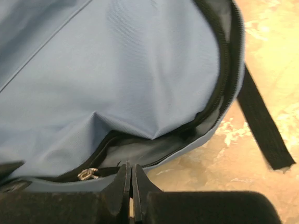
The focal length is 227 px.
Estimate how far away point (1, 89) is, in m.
0.25
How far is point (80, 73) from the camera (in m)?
0.23
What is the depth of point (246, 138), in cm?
25.2
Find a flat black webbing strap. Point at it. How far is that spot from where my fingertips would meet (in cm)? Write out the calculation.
Where the fingertips would meet: at (131, 170), depth ≈ 14.6 cm
Flat black webbing strap: at (264, 124), depth ≈ 24.9 cm
Forward = object depth − fingertip depth = 24.9 − 14.6 = 10.3 cm
Right of the fingertips ≈ 14.6 cm
Down from the fingertips ≈ -2.4 cm
Distance = √(forward² + right² + down²) = √(10.3² + 14.6² + (-2.4)²) = 18.0 cm
